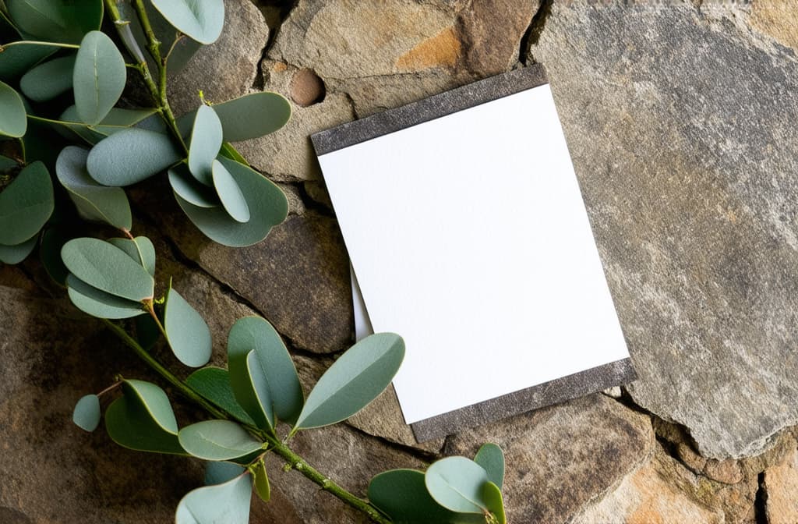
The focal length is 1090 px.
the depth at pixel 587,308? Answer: Pixel 587,308 has a depth from the camera of 484mm.
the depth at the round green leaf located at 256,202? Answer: The round green leaf located at 256,202 has a depth from the camera of 452mm.
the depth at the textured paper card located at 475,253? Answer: The textured paper card located at 475,253 has a depth from the camera of 483mm.
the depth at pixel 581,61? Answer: Pixel 581,61 has a depth from the camera of 482mm.
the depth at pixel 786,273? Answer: Pixel 786,273 has a depth from the camera of 483mm.
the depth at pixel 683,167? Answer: Pixel 683,167 has a depth from the camera of 483mm.
